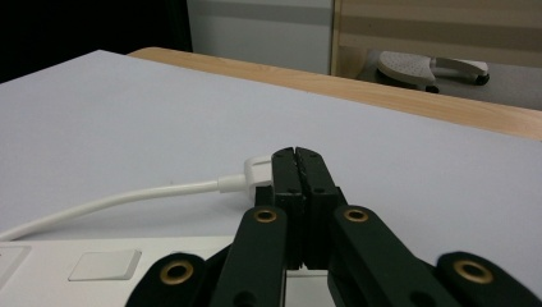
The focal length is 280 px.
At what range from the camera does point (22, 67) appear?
754 mm

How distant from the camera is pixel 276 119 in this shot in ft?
0.876

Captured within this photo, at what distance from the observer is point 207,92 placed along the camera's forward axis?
12.76 inches

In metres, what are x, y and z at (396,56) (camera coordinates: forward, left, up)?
(1.797, -0.821, 0.626)

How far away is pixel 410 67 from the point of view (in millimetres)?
1668

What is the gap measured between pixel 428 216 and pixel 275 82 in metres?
0.269

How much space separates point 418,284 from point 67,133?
0.323 metres

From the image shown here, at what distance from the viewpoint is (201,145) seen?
0.242 metres

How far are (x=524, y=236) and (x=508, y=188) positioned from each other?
0.128 feet

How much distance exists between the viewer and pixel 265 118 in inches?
10.62

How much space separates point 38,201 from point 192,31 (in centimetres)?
171.2

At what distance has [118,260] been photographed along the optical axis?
129mm

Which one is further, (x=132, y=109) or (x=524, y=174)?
(x=132, y=109)

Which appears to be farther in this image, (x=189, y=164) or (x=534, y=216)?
(x=189, y=164)

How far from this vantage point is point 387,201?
180 millimetres

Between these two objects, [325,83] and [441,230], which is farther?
[325,83]

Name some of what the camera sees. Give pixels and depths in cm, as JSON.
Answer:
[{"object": "plug", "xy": [257, 172], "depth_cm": 16.1}]

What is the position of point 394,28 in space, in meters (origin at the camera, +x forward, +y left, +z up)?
(1.223, -0.548, 0.551)
